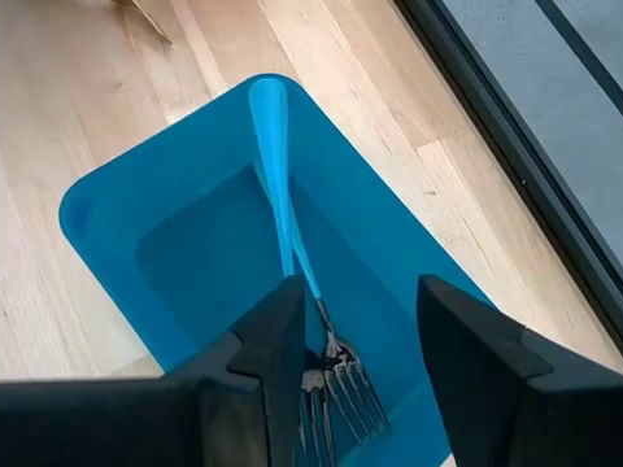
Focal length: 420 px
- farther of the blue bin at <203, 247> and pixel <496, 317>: The blue bin at <203, 247>
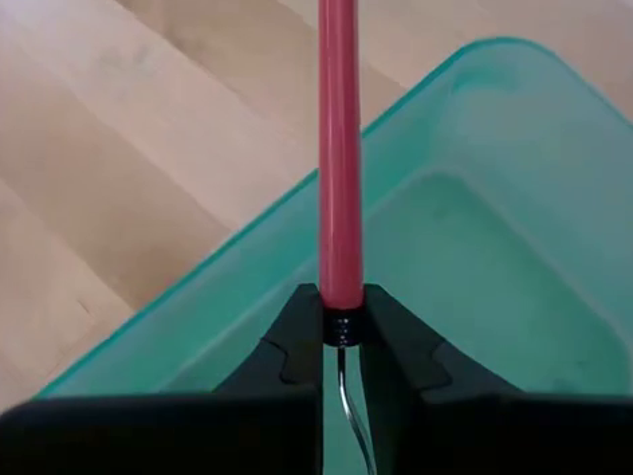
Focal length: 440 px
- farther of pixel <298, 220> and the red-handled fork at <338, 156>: Pixel <298, 220>
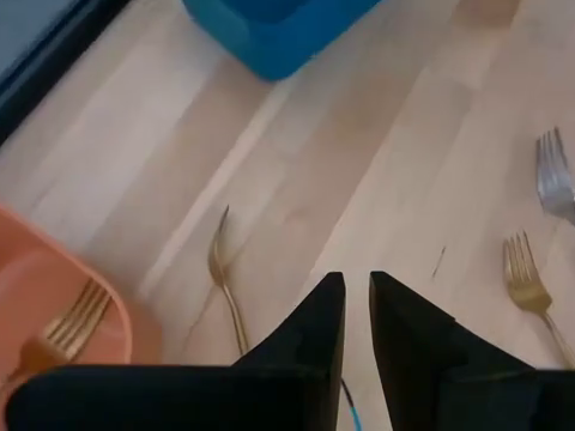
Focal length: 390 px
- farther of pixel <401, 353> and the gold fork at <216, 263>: The gold fork at <216, 263>
